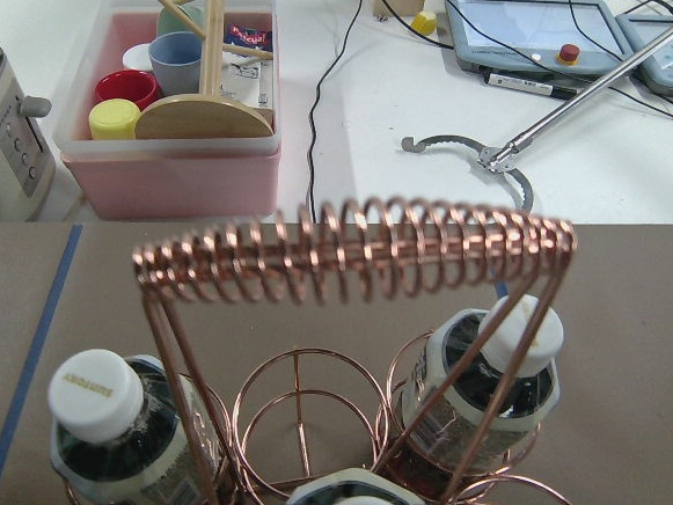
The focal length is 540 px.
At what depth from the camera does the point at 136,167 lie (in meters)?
0.58

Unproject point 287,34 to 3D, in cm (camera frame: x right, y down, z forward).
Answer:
(-8.6, -38.5, 94.5)

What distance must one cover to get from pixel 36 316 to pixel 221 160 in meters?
0.24

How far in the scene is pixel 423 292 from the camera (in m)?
0.46

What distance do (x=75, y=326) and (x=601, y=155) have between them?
71.9 centimetres

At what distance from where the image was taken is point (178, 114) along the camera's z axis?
547 millimetres

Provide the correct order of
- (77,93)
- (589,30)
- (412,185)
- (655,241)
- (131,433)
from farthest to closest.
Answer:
(589,30) → (412,185) → (77,93) → (655,241) → (131,433)

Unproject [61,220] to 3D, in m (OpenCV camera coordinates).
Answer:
(-0.334, -0.039, 0.648)

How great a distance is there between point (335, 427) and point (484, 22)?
797mm

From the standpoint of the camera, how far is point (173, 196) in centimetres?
62.5

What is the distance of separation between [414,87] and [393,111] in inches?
2.92

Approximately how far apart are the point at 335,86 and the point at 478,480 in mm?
683

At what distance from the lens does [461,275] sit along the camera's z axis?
0.376ft

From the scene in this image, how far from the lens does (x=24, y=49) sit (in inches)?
34.55

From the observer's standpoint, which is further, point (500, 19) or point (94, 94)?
point (500, 19)

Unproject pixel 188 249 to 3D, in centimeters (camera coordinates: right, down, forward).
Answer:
(-3.0, -0.1, 10.9)

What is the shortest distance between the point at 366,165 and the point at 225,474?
50.7 cm

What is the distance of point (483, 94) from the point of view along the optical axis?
864 mm

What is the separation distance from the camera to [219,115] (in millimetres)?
553

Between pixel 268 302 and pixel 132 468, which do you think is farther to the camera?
pixel 268 302

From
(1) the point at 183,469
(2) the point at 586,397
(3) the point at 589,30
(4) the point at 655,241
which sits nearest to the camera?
(1) the point at 183,469

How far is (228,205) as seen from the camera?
2.129 feet

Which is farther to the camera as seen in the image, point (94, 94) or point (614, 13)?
point (614, 13)
